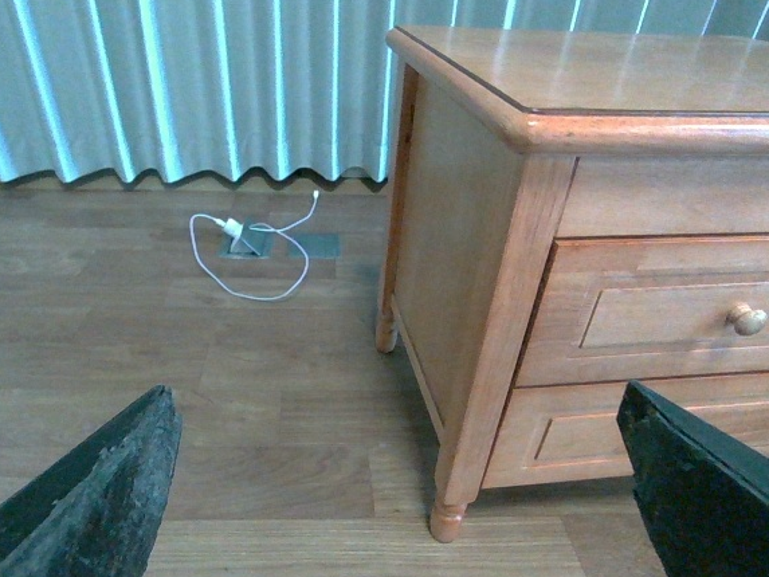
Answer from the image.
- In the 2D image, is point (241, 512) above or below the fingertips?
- below
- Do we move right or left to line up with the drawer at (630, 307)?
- right
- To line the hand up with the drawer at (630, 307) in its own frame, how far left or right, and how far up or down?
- 23.5 cm to the right, then 15.9 cm down
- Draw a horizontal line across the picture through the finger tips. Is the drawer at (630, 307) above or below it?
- above
